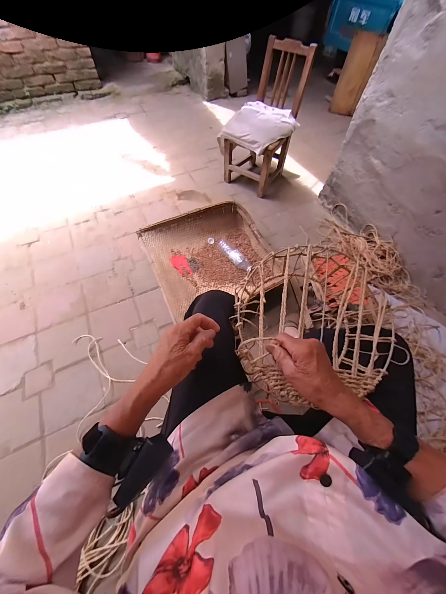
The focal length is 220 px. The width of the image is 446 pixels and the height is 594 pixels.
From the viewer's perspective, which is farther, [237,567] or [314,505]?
[314,505]

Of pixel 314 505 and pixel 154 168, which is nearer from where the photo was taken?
pixel 314 505

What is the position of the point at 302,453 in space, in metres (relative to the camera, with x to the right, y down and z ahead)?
(0.087, 0.173, 0.246)

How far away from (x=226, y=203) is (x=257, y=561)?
1.239 metres

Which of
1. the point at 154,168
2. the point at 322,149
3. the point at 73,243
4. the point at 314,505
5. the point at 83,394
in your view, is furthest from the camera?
the point at 322,149

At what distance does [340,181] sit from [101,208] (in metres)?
1.435

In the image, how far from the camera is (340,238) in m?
1.246

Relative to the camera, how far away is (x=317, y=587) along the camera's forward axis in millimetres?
153

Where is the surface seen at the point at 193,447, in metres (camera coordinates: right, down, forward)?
(-0.043, 0.221, 0.327)

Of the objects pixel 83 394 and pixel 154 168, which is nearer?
pixel 83 394

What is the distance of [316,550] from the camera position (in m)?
0.198

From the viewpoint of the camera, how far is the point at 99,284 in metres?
1.073

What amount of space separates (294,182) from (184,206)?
32.03 inches

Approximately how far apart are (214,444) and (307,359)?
7.29 inches

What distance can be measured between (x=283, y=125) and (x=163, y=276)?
1.071 meters

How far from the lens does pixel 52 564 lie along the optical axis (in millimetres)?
191

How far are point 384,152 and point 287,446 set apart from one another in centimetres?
133.7

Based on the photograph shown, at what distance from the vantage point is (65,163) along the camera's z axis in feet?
5.609

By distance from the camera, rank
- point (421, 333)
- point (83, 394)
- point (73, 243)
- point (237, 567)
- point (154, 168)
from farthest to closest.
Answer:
point (154, 168) → point (73, 243) → point (421, 333) → point (83, 394) → point (237, 567)

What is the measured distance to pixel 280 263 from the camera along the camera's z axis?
1.015 m

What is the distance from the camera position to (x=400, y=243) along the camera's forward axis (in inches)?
45.05

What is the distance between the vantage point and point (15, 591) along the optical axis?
0.547ft

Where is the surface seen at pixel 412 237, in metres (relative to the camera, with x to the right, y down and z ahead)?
(0.908, -0.284, 1.067)
